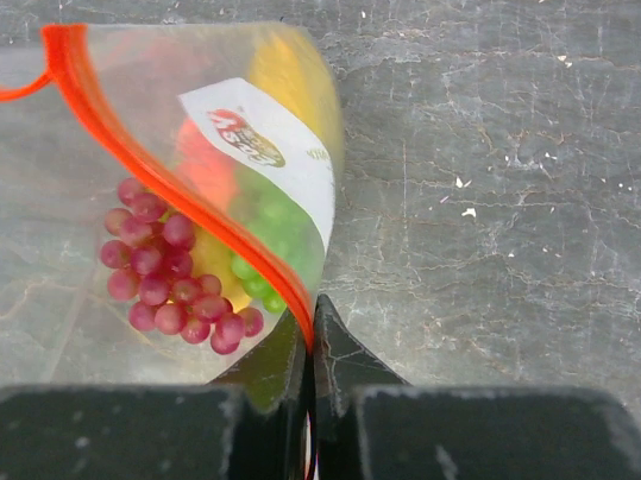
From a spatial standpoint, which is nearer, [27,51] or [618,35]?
[618,35]

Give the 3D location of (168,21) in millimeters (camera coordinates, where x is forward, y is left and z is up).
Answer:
(392, 129, 185)

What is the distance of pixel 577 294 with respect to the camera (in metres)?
0.360

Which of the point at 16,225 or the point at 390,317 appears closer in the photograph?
the point at 390,317

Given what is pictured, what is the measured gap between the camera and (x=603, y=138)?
364 mm

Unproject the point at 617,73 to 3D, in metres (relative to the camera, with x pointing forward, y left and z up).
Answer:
(0.366, -0.234, 0.132)

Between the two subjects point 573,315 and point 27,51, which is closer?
point 573,315

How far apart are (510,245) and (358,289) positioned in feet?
0.408

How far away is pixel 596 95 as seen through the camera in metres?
0.366

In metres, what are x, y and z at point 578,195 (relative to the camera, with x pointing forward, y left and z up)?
(0.364, -0.202, 0.035)

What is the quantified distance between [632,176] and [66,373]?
1.591 feet

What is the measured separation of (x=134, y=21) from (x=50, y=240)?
0.200m

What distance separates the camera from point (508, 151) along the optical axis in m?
0.369

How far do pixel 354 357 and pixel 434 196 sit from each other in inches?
11.65

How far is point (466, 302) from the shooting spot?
36.5cm

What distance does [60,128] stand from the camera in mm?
394

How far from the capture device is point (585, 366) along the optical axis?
35.7cm

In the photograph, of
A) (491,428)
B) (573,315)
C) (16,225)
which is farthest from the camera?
(16,225)

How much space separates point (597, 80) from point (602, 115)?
29 millimetres

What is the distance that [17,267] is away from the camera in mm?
390

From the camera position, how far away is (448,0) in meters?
0.377

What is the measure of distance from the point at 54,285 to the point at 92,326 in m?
0.048

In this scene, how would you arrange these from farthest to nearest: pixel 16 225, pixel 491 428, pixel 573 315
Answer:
pixel 16 225 → pixel 573 315 → pixel 491 428
